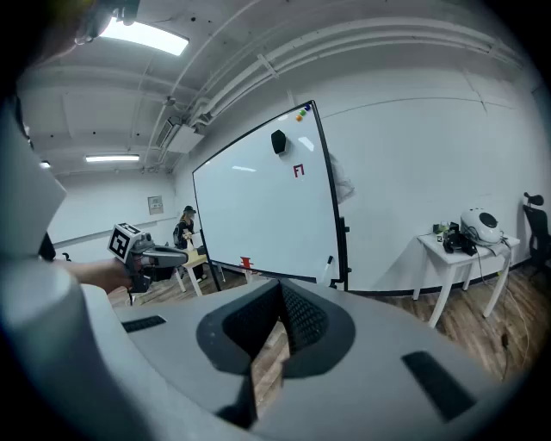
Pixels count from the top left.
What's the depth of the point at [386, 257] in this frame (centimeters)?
Maybe 114.4 cm.
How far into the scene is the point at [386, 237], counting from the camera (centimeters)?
Looks like 112.7 cm.
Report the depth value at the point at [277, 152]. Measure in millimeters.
About 610 mm from the camera.
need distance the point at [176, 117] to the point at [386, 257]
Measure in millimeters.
Around 3904 mm, point to point.
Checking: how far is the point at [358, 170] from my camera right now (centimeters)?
It's 117.9 cm away.
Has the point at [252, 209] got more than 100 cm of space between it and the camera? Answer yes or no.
No
